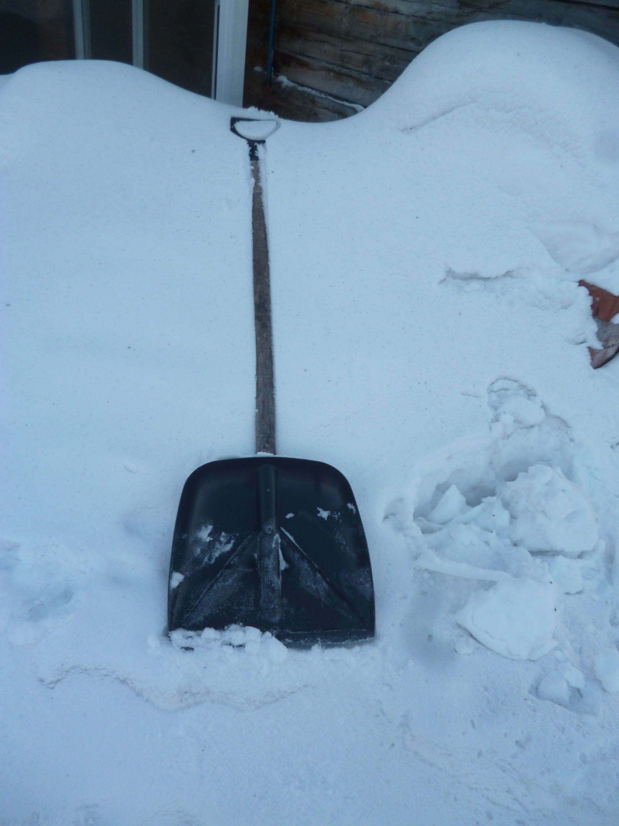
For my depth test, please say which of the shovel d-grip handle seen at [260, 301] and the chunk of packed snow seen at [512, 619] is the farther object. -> shovel d-grip handle
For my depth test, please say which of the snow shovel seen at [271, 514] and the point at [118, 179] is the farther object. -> point at [118, 179]
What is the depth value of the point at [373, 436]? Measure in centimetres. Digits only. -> 158.3
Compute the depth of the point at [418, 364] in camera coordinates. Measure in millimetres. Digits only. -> 1690
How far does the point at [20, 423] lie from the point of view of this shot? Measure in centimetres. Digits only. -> 146.2
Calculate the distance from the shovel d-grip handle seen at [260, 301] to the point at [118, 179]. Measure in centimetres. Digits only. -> 64.8
